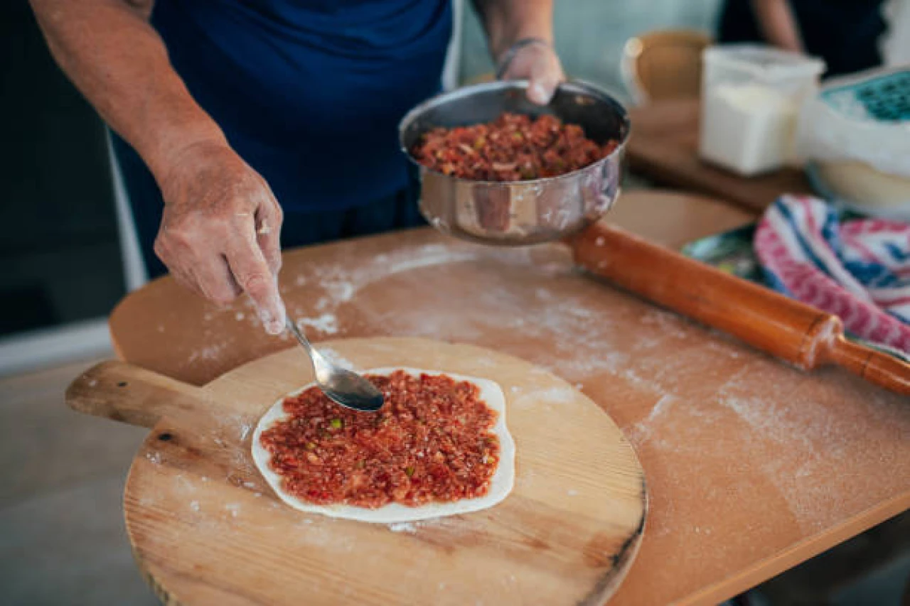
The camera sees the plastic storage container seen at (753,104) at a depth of 126 cm.
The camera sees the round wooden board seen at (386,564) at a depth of 70 cm.
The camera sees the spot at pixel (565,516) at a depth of 73 cm.
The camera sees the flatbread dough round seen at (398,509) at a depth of 74 cm.
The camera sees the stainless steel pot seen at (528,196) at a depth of 85 cm.
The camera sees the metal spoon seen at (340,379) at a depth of 85 cm.
